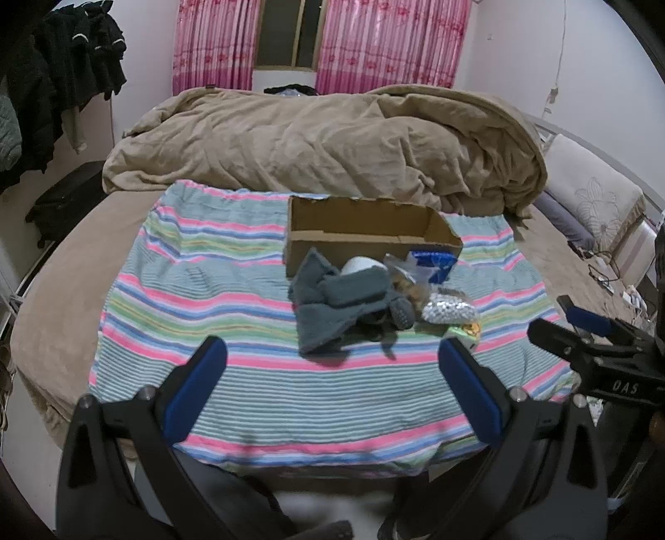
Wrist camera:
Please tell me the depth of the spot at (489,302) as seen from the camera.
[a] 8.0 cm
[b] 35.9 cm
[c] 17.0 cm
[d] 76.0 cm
b
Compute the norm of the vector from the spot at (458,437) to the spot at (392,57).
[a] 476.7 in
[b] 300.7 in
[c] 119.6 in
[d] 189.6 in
c
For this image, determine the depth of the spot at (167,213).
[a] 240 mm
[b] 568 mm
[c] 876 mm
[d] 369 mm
d
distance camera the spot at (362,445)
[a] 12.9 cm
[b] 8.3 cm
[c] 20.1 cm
c
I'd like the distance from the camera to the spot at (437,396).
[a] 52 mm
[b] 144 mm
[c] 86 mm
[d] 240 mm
d
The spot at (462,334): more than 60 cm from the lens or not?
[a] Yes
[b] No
b
